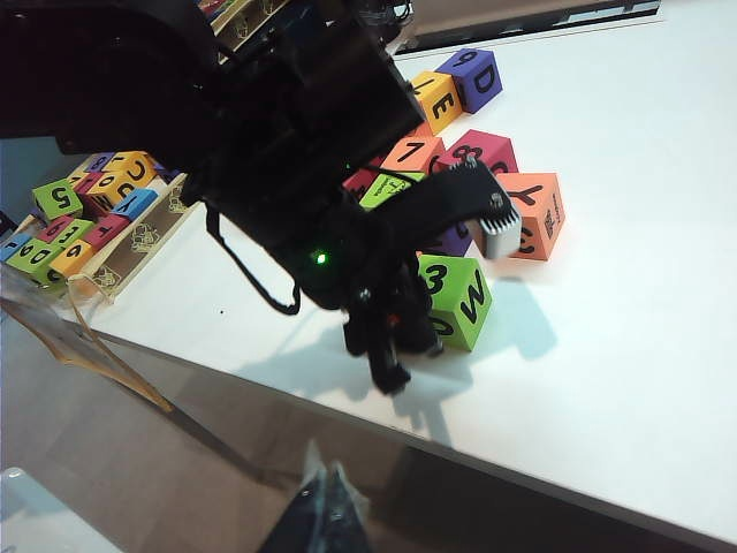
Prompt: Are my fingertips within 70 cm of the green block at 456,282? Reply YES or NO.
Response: YES

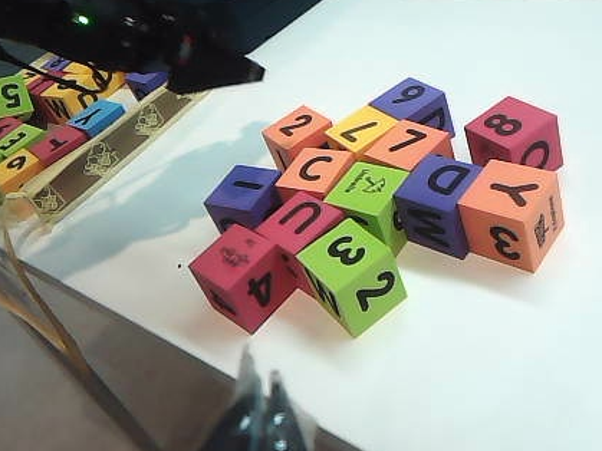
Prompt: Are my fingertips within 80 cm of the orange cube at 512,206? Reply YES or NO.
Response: YES

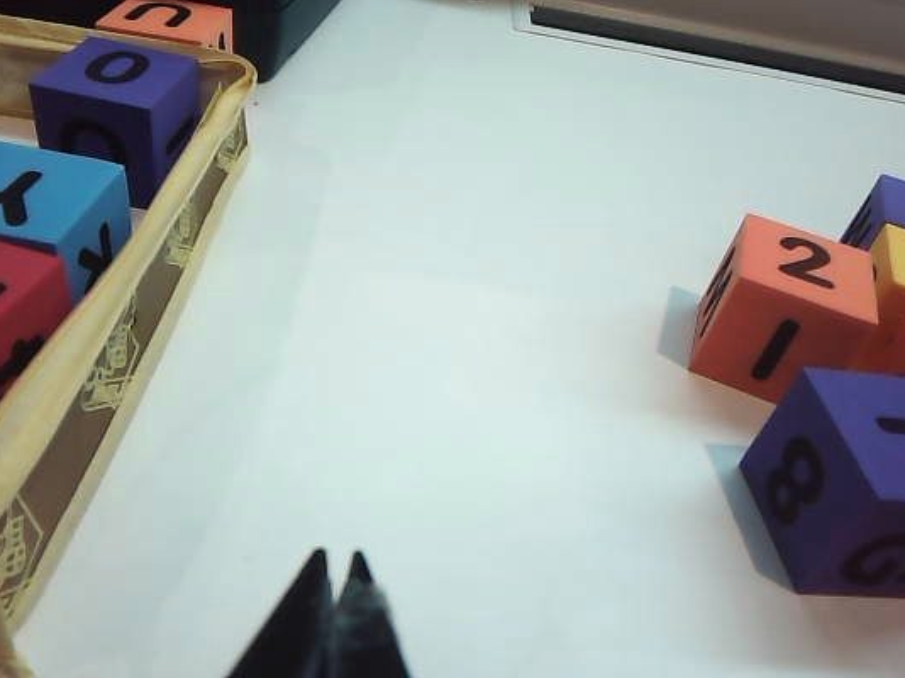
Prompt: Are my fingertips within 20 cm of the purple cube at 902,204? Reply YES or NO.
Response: NO

